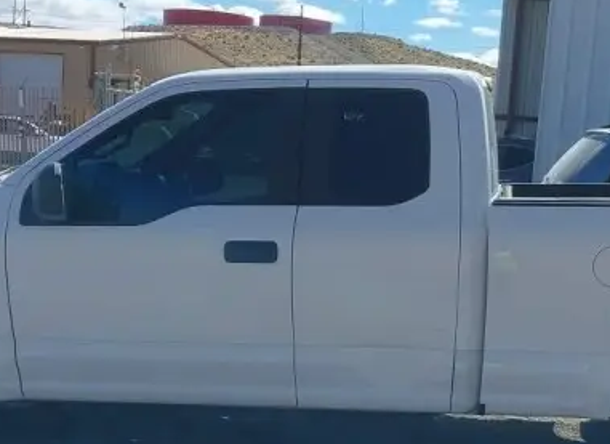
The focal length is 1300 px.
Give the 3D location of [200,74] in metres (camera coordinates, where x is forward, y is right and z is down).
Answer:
(6.24, -0.49, -0.70)

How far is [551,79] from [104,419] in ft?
24.7

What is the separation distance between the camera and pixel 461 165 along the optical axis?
5.88 metres

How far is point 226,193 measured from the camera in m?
6.05

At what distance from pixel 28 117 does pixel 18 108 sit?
731mm

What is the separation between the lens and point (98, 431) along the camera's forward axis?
7301 mm

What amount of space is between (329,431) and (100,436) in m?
1.28

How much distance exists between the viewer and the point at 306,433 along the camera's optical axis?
7.33m

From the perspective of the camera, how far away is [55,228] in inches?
240

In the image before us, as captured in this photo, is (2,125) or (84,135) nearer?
(84,135)

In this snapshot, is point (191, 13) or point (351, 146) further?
point (191, 13)

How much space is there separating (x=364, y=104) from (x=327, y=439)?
2090mm

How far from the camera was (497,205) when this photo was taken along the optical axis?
5.76 meters

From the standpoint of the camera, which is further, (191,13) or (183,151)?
(191,13)

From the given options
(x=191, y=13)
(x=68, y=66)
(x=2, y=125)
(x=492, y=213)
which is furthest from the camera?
(x=191, y=13)

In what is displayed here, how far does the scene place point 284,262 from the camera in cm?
588

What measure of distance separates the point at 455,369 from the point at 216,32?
63946 millimetres

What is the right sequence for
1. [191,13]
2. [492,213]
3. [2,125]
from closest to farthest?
[492,213] → [2,125] → [191,13]

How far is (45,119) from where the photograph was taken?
1166 inches

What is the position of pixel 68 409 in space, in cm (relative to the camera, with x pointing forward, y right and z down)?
(775, -140, 111)

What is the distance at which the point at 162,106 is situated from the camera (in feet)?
20.3

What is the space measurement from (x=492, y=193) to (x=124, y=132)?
5.72 ft

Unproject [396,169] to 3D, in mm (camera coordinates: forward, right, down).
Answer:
(5966, 421, -243)
